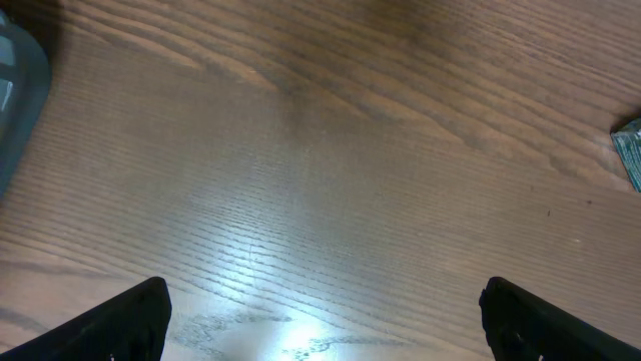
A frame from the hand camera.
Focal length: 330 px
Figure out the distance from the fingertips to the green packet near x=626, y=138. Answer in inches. Around 13.0 in.
